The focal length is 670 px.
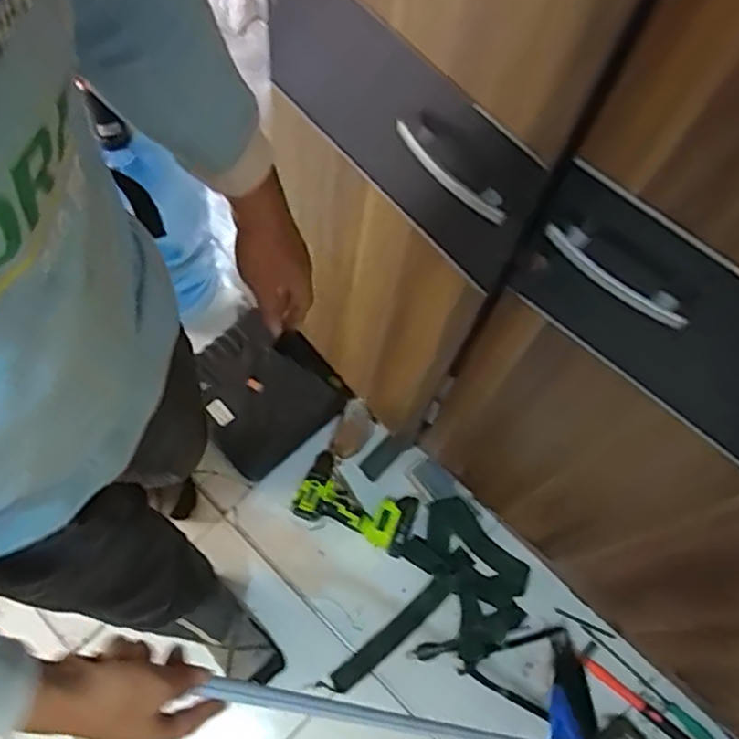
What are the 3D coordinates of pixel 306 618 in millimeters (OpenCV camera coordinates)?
(-125, 489, 1266)

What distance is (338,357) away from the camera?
1264 millimetres

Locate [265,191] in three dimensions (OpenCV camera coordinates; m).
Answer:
(-0.093, -0.151, 0.594)

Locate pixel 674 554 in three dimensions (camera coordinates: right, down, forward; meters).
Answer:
(0.411, 0.259, 0.965)

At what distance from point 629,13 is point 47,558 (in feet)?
2.072

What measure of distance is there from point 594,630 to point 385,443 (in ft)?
1.759

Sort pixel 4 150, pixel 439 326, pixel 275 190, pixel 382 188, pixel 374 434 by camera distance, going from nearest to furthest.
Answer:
pixel 4 150 < pixel 275 190 < pixel 382 188 < pixel 439 326 < pixel 374 434

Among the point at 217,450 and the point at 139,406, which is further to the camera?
the point at 217,450

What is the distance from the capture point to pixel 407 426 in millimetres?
1214

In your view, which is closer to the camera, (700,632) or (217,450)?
(700,632)

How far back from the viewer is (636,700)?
1266mm

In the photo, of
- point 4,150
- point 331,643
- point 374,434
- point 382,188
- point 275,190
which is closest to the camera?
point 4,150

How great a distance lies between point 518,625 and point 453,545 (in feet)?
0.618

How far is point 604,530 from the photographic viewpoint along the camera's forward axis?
105.0 cm

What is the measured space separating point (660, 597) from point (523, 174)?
2.304 feet

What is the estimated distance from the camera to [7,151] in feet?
0.745

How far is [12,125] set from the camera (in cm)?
22.3

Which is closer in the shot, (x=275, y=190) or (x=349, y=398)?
(x=275, y=190)

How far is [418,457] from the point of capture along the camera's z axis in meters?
1.388

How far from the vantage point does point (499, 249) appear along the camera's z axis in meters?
0.752

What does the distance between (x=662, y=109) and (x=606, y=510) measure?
0.582 m

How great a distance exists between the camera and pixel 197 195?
51.63 inches

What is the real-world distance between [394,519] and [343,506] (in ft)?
0.329
